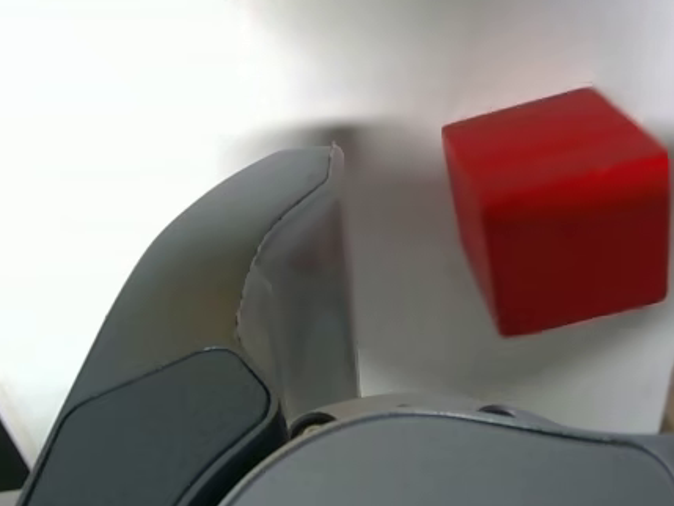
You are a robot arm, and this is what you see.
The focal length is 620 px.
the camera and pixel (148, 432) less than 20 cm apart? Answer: Yep
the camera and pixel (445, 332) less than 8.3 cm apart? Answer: Nope
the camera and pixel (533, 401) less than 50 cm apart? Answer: Yep
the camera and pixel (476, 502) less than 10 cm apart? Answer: Yep
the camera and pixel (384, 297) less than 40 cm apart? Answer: Yep
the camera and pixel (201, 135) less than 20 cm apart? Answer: Yep
